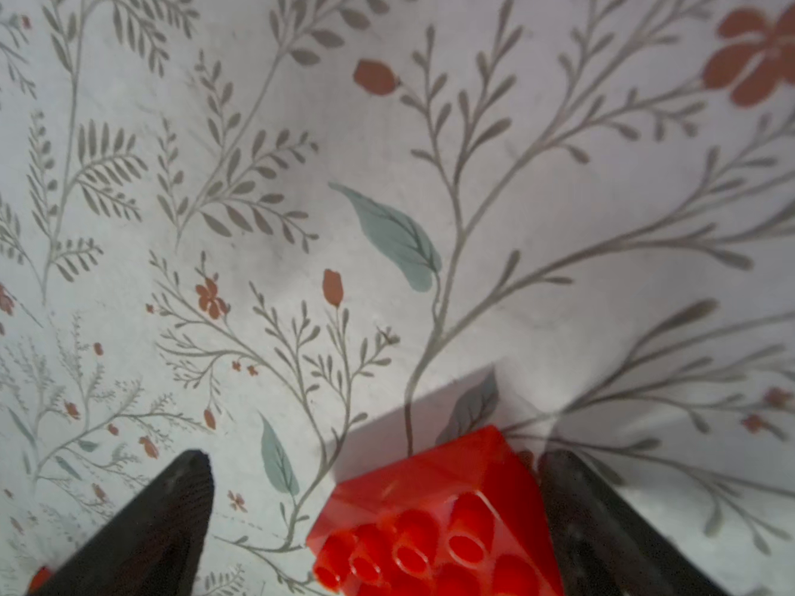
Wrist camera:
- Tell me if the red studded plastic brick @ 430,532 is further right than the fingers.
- Yes
